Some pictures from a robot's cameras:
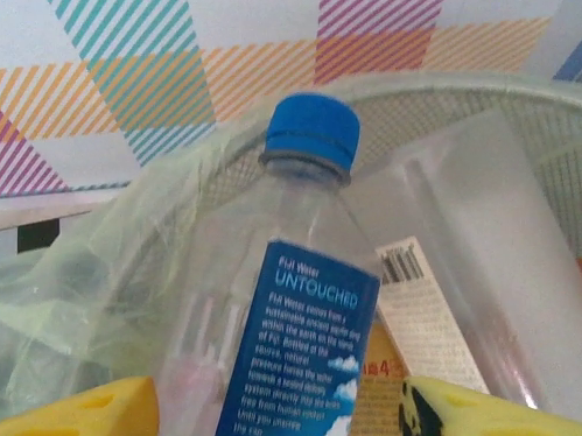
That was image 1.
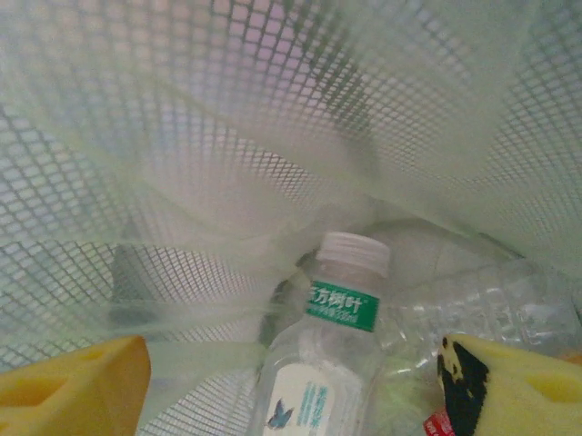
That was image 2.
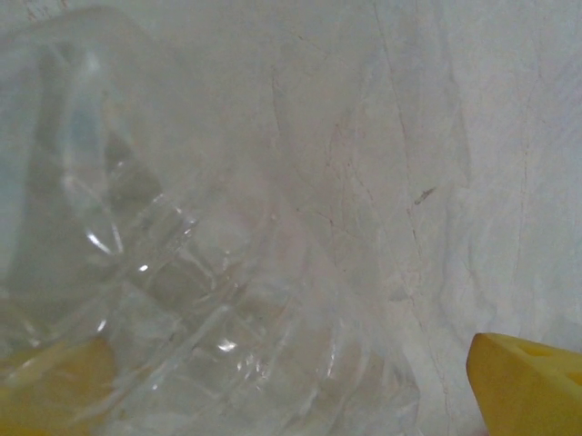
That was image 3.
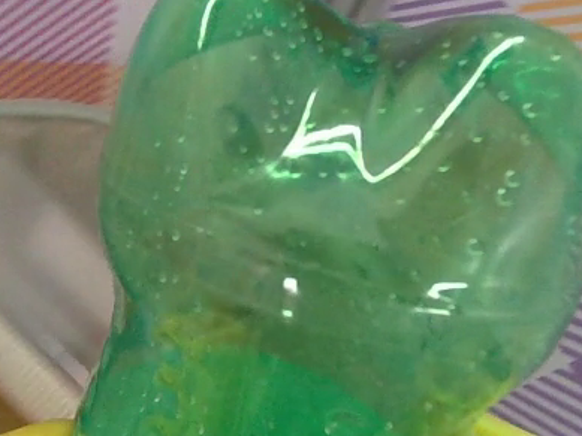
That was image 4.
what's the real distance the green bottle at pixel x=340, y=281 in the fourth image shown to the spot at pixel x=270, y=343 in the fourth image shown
About 11 mm apart.

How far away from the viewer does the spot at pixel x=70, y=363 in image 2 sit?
74 mm.

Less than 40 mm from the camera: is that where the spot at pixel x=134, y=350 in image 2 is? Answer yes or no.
no

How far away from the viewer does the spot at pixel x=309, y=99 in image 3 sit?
115 mm from the camera.

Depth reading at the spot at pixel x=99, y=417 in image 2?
Close to 71 mm.

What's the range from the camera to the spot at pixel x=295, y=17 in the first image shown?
It's roughly 321 mm from the lens.

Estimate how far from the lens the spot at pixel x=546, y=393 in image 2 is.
The camera is 70 mm from the spot at pixel x=546, y=393 in image 2.

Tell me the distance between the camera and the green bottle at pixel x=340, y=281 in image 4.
Roughly 70 mm.

